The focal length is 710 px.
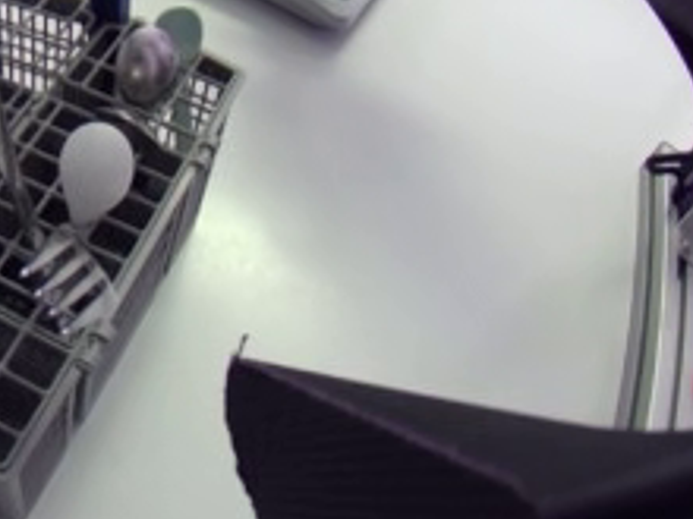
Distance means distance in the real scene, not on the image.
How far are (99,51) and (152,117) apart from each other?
53mm

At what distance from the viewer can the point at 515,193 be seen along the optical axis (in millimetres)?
526

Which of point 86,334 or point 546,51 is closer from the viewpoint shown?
point 86,334

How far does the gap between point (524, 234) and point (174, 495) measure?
0.302 meters

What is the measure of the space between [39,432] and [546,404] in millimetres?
324

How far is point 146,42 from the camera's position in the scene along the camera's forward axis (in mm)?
280

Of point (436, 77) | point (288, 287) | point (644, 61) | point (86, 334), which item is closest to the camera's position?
point (86, 334)

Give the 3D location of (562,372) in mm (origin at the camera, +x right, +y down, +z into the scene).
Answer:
(148, 74, 457)

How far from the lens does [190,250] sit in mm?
406

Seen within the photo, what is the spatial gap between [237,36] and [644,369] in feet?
1.241

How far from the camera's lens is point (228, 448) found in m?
0.355

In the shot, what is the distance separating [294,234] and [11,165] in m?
0.238

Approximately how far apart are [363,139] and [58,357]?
316mm

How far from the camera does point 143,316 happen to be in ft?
1.228

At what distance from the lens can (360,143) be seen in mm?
498

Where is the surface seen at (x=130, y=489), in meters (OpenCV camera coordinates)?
(-0.098, 0.114, 0.326)

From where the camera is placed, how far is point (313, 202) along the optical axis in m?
0.456

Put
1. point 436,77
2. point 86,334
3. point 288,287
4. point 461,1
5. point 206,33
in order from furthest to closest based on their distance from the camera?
point 461,1, point 436,77, point 206,33, point 288,287, point 86,334

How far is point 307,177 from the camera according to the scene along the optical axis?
0.464m

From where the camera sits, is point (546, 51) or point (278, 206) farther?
point (546, 51)

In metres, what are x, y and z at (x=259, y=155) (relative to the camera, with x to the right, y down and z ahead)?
(-0.056, -0.067, 0.461)

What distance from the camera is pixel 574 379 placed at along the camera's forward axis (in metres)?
0.458
